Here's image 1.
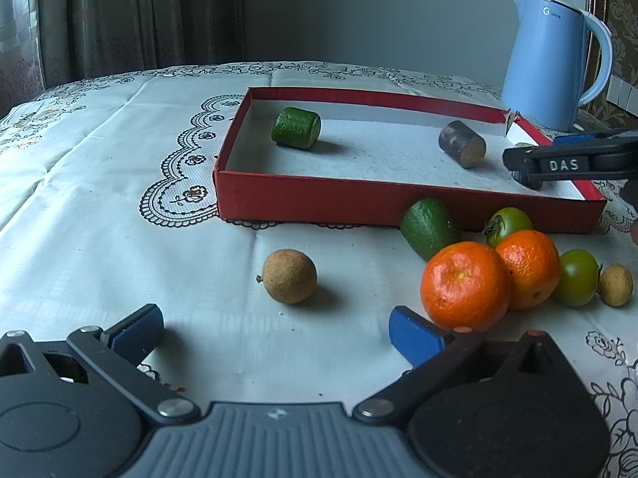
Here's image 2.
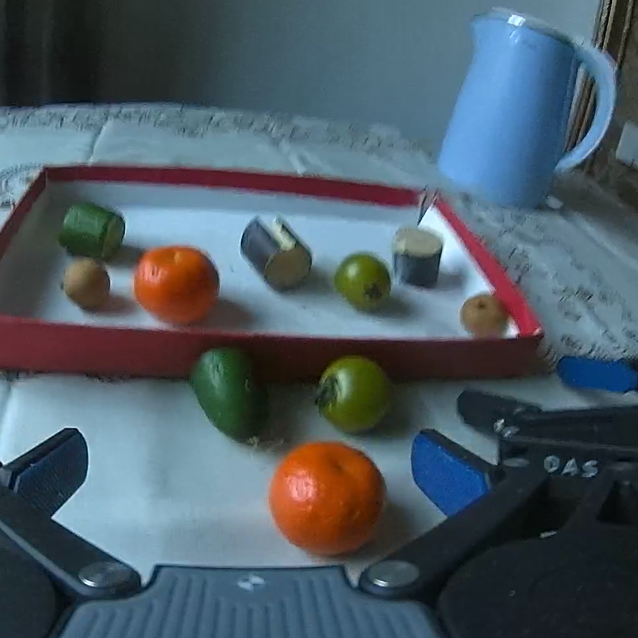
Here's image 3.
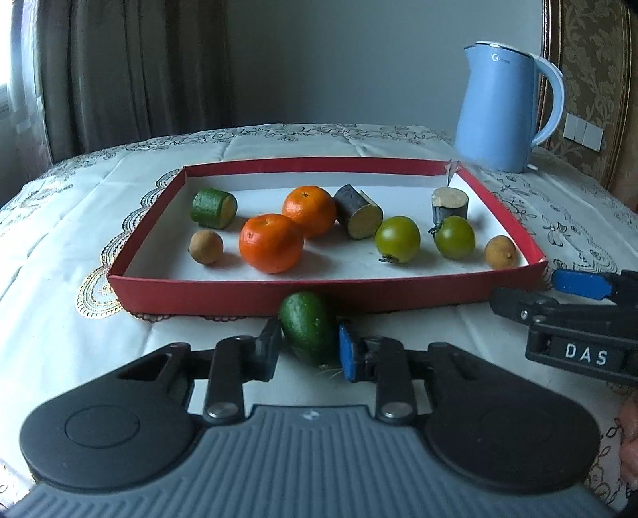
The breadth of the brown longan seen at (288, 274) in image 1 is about 25mm.
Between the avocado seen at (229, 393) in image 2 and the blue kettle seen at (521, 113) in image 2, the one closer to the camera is the avocado.
